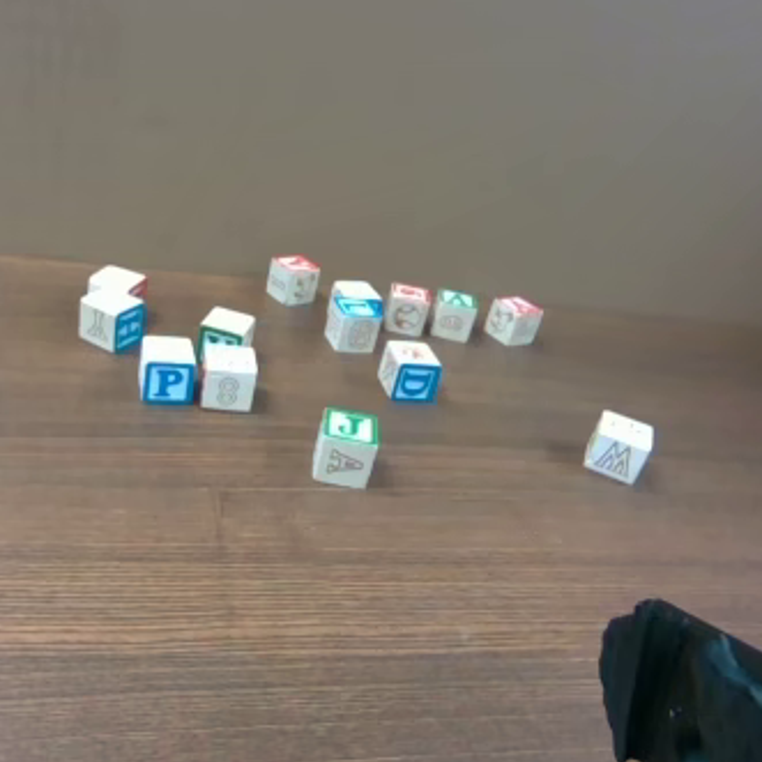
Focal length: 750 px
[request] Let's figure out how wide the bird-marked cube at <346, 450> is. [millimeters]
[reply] 31 mm
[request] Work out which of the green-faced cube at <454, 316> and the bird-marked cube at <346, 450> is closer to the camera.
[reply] the bird-marked cube
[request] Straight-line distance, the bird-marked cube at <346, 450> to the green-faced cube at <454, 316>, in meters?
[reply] 0.233 m
